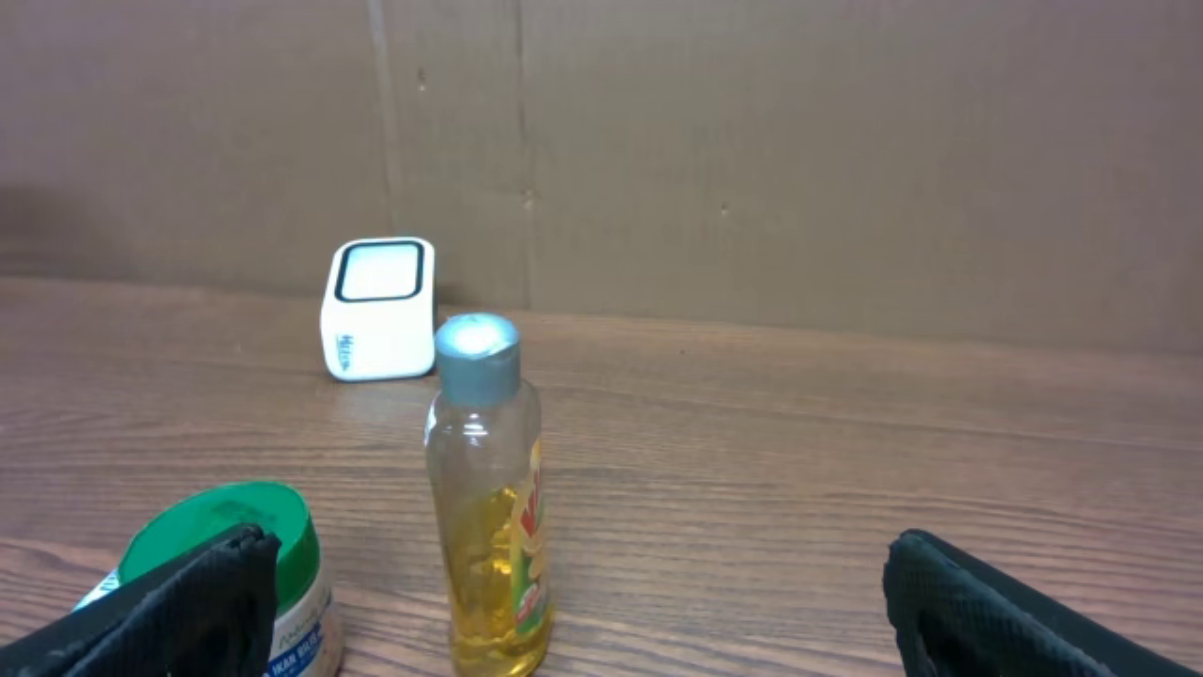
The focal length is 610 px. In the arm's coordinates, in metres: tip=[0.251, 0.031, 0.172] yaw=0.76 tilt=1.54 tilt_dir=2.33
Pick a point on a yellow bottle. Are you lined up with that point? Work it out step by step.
Yellow bottle: at (482, 422)
Going straight down, the gripper lands: below the picture
Gap right in the picture ≈ -0.043 m
Gap up in the picture ≈ 0.118 m
Picture right, in the arm's axes = (cos(yaw), sin(yaw)) = (cos(0.76), sin(0.76)) = (0.725, 0.689)
Picture up, in the arm's axes = (-sin(yaw), cos(yaw)) = (-0.689, 0.725)
Move = gap right * picture right + gap up * picture up = -0.043 * (0.725, 0.689) + 0.118 * (-0.689, 0.725) = (-0.112, 0.056) m
Goal = tip + move = (0.251, 0.031) + (-0.112, 0.056) = (0.139, 0.087) m
Length of the move = sqrt((-0.112)^2 + 0.056^2) = 0.125 m
Lined up (within 0.02 m)? 0.125 >= 0.02, so no
